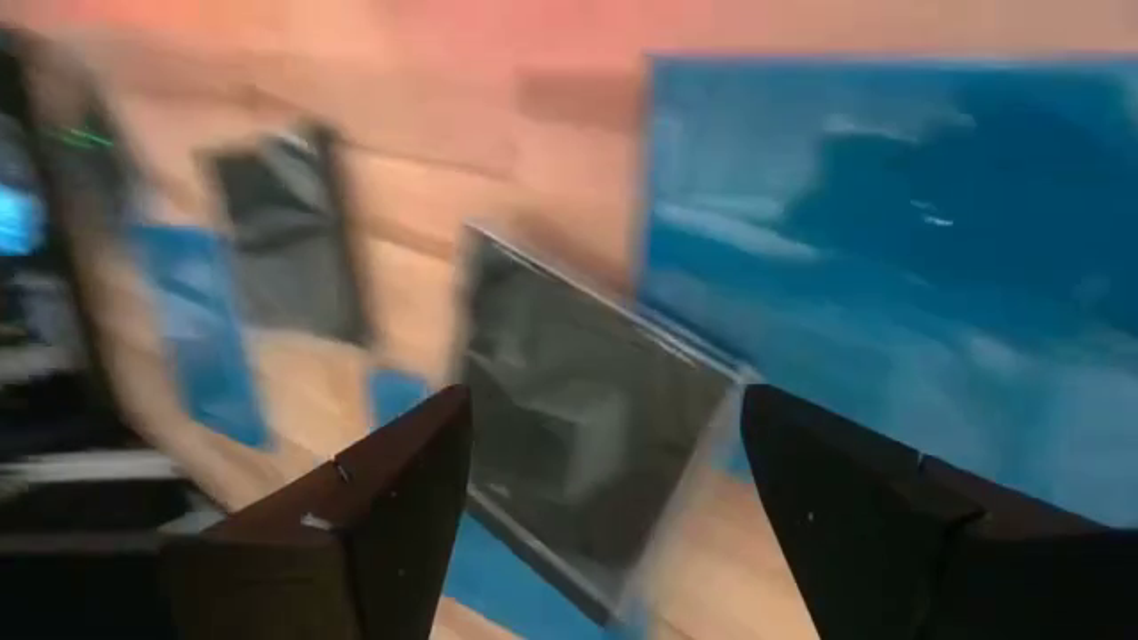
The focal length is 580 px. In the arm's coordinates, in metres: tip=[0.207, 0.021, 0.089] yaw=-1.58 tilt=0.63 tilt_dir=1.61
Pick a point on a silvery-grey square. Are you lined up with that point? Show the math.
Silvery-grey square: pixel (569, 445)
Spot straight below the gripper: (793, 275)
Offset right in the picture ≈ -0.079 m
Offset up in the picture ≈ -0.090 m
Picture right, in the arm's axes = (cos(yaw), sin(yaw)) = (cos(-1.58), sin(-1.58)) = (-0.009, -1.000)
Picture up, in the arm's axes = (-sin(yaw), cos(yaw)) = (1.000, -0.009)
Move = offset right × picture right + offset up × picture up = -0.079 × (-0.009, -1.000) + (-0.090) × (1.000, -0.009) = (-0.089, 0.080) m
Target = tip + move = (0.207, 0.021) + (-0.089, 0.080) = (0.118, 0.101) m
Distance to move = √((-0.089)² + 0.080²) = 0.120 m
Lined up (within 0.02 m)? 0.120 ≥ 0.02, so no
